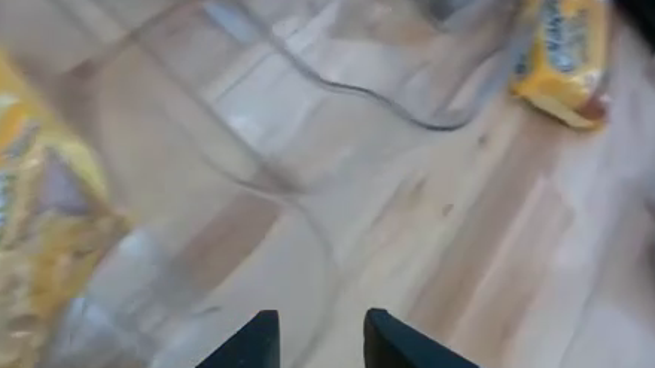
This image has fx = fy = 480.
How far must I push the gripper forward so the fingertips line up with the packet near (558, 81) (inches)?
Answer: 12.0 inches
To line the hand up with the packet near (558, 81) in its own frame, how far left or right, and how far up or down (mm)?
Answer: 212 millimetres to the right, then 52 millimetres up
